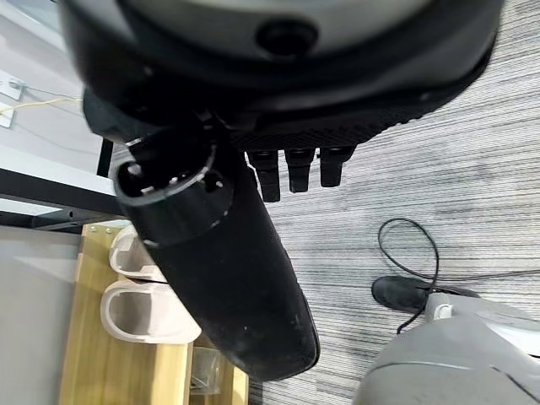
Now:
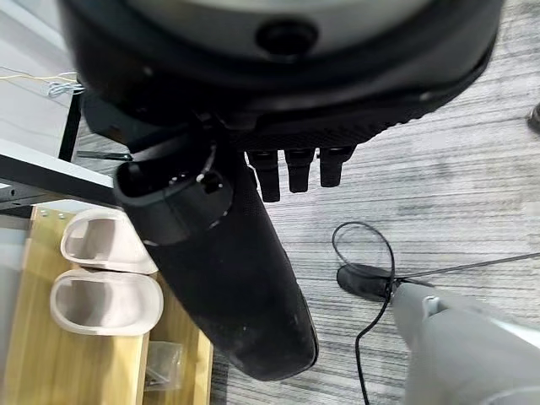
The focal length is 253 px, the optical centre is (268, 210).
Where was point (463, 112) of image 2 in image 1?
[502, 110]
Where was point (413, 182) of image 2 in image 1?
[451, 185]
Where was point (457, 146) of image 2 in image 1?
[497, 146]
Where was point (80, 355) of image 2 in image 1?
[129, 361]
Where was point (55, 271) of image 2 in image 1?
[104, 282]
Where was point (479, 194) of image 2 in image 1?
[523, 196]
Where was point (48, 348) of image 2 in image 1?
[99, 355]
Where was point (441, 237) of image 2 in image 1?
[483, 242]
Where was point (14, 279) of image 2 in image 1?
[69, 291]
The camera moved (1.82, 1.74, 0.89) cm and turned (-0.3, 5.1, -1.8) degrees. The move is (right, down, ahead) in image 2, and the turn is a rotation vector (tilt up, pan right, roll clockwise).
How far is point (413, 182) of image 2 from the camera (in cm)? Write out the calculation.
In image 1: (451, 185)
Lens distortion: small
With the camera's turn undone = (451, 185) rotated by (0.3, -5.1, 1.8) degrees = (419, 190)
Disparity in y = 190 − 182 = 8 px, too small to triangulate
Depth ≈ 58.9 cm
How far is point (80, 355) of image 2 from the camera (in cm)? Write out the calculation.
In image 1: (129, 361)
Lens distortion: small
With the camera's turn undone = (129, 361) rotated by (0.3, -5.1, 1.8) degrees = (94, 363)
Disparity in x = 94 − 80 = 14 px
Pixels from centre = 94 − 268 = -174 px
Depth = (focal length × move right − pixels from centre × move ahead) ÷ disparity = (253 × 1.82 − (-174) × 0.89) ÷ 14 = (460.46 − (-154.86)) ÷ 14 = 615.32 ÷ 14 = 44.0 cm
